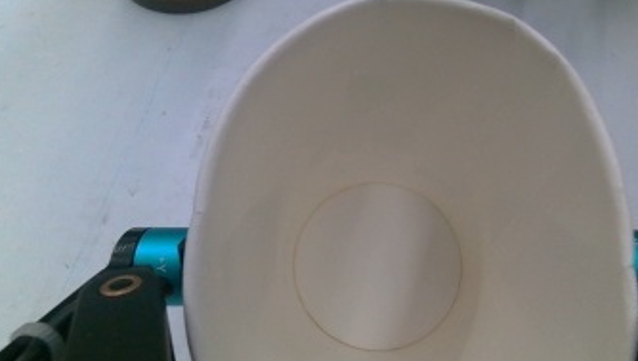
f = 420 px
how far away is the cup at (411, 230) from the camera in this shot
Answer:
Approximately 115 millimetres.
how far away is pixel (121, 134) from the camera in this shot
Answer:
Approximately 252 millimetres.
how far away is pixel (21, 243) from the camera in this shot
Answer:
Approximately 228 millimetres.
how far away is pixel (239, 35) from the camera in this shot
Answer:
Approximately 279 millimetres.
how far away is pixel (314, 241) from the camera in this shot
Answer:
Approximately 118 millimetres.
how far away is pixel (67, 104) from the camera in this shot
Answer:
Approximately 266 millimetres.
